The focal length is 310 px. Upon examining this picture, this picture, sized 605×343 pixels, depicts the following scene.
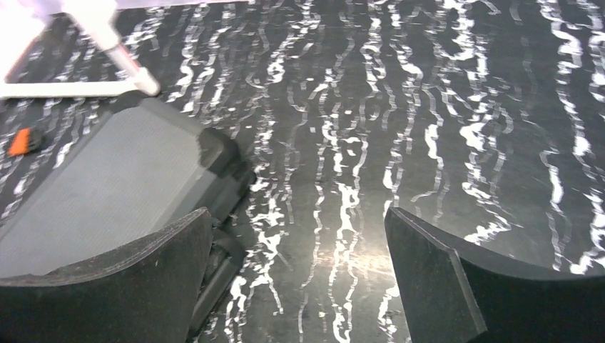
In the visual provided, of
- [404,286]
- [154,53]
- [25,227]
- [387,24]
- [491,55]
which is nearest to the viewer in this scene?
[404,286]

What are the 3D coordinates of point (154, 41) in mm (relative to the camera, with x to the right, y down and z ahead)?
(-296, -266, 611)

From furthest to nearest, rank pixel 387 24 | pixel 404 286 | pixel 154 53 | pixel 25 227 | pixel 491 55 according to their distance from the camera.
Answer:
pixel 154 53, pixel 387 24, pixel 491 55, pixel 25 227, pixel 404 286

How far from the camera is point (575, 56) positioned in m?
0.44

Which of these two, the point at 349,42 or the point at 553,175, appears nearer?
the point at 553,175

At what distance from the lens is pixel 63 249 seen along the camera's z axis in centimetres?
34.7

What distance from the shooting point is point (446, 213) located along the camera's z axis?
0.38m

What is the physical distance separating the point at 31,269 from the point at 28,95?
42.2 centimetres

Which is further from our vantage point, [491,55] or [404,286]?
[491,55]

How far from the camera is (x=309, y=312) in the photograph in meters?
0.37

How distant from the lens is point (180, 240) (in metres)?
0.11

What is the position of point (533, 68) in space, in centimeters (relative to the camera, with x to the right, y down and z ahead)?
(33.2, -15.2, 44.0)

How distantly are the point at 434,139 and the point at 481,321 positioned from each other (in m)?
0.39

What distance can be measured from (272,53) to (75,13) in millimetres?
282

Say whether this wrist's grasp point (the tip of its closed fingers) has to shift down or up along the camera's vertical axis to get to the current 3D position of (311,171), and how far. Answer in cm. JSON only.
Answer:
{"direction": "up", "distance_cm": 2.4}

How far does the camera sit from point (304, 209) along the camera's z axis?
41.9 cm

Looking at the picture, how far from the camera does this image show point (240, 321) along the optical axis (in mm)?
377

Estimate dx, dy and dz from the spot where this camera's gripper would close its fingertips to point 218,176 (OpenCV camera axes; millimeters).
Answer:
(-97, -17, 213)

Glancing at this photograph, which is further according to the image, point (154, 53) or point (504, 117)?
point (154, 53)

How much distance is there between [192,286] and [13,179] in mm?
617

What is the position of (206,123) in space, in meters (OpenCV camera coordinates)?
(-0.158, -0.084, 0.507)

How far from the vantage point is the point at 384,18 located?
52.8 cm

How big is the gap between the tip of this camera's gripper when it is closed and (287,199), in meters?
0.28

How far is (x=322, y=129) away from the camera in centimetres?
46.2

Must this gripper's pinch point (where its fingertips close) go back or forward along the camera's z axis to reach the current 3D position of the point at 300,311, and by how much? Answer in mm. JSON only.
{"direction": "forward", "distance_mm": 220}

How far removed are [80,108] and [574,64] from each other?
0.81 meters

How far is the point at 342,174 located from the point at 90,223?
1.034 ft
